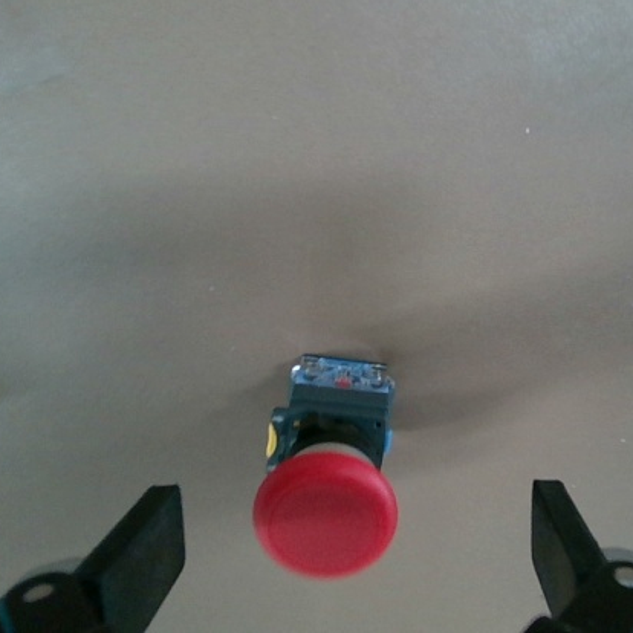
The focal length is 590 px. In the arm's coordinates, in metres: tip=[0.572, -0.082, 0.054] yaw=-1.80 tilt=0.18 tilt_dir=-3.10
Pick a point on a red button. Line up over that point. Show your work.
Red button: at (324, 512)
Where the gripper would land: (360, 496)
Error right in the picture ≈ -0.010 m
Error up in the picture ≈ 0.002 m
Picture right, in the arm's axes = (cos(yaw), sin(yaw)) = (cos(-1.80), sin(-1.80)) = (-0.227, -0.974)
Picture up, in the arm's axes = (-sin(yaw), cos(yaw)) = (0.974, -0.227)
Move = error right × picture right + error up × picture up = -0.010 × (-0.227, -0.974) + 0.002 × (0.974, -0.227) = (0.004, 0.009) m
Goal = tip + move = (0.572, -0.082) + (0.004, 0.009) = (0.576, -0.073) m
Length of the move = √(0.004² + 0.009²) = 0.010 m
Lined up to begin with (within 0.02 m)? 0.010 < 0.02, so yes
